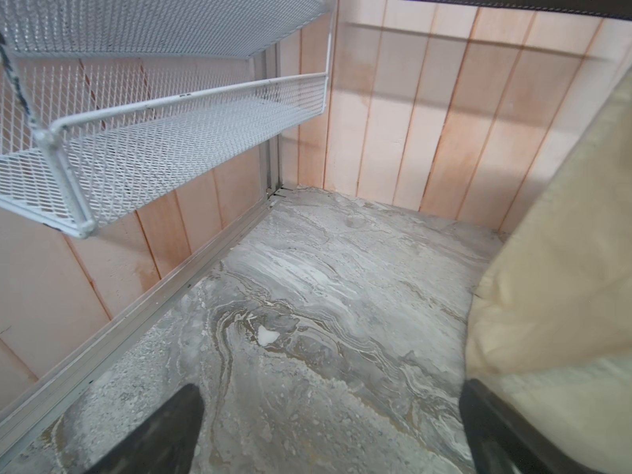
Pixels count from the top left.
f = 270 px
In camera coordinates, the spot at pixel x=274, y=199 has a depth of 46 cm.
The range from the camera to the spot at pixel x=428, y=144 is 42 cm.
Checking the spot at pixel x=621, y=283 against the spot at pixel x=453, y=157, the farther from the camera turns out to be the spot at pixel x=453, y=157.
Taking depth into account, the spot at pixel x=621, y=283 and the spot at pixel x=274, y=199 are 41 cm apart.
